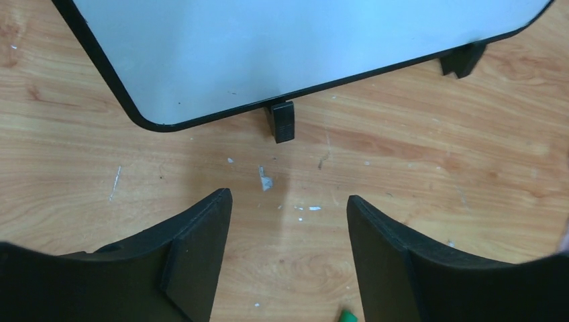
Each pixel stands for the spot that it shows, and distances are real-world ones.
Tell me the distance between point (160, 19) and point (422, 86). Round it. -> It comes to 20 centimetres.
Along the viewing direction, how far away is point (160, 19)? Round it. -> 11 centimetres or so.
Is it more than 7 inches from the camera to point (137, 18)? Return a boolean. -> false
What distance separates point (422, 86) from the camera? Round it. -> I'd say 24 centimetres.
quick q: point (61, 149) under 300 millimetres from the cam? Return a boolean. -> true
